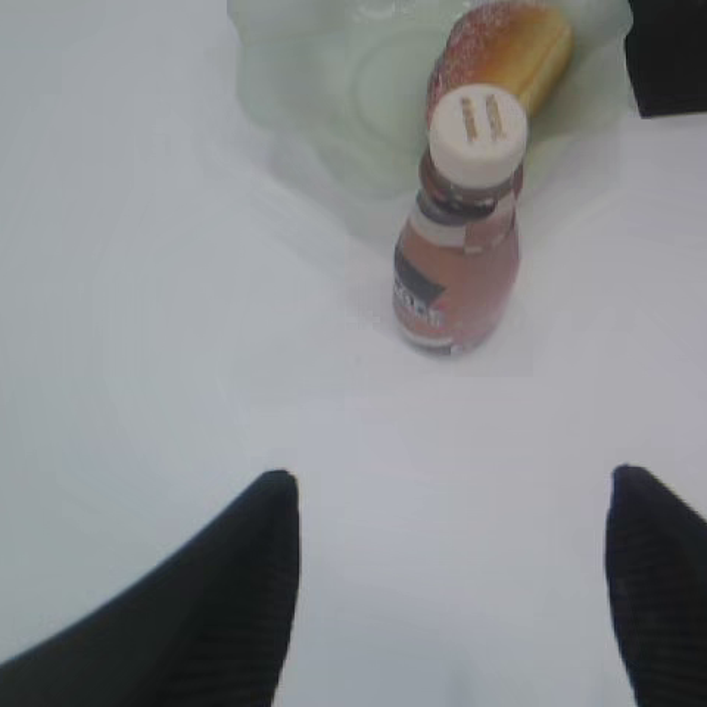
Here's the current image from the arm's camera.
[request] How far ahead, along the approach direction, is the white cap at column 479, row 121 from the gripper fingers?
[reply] Around 0.140 metres
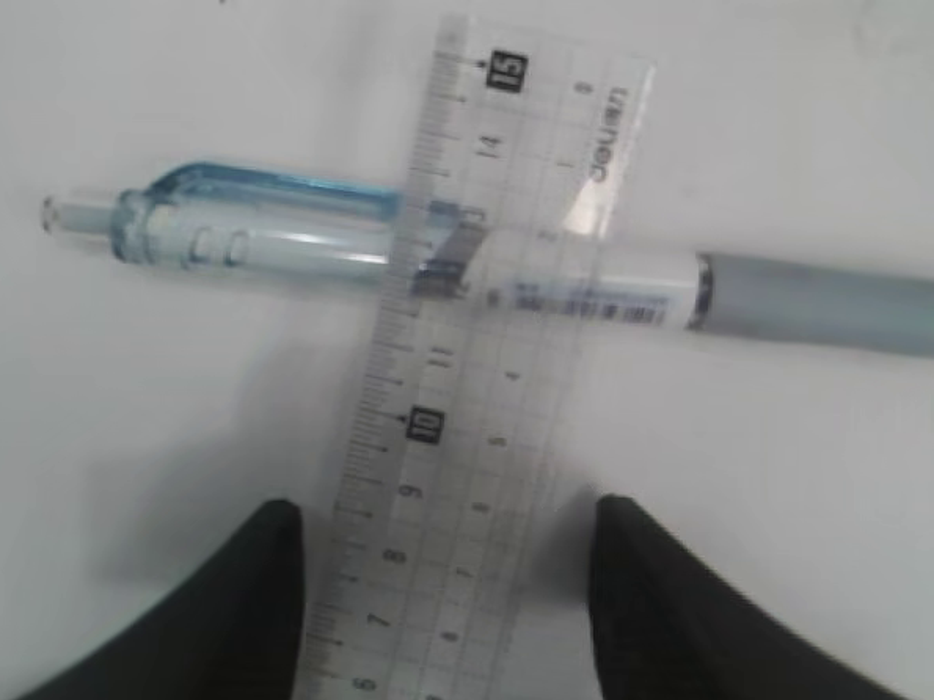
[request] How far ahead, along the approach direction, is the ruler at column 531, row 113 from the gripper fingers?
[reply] Around 0.010 metres
